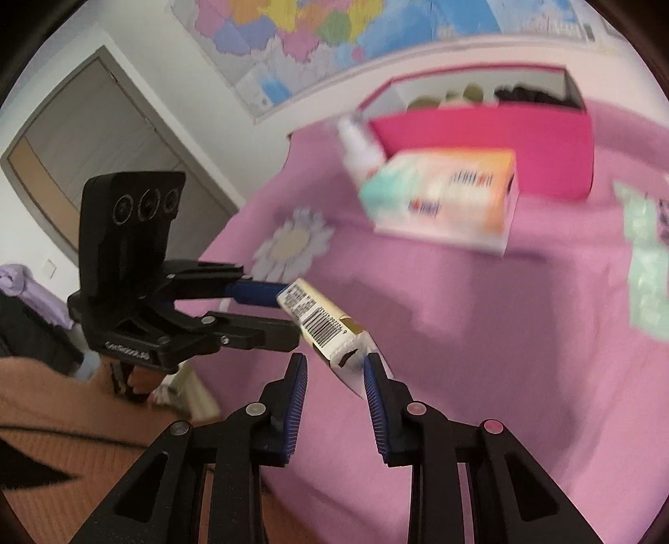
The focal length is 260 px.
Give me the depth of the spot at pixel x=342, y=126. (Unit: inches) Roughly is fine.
8
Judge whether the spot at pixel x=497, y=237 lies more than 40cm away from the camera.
No.
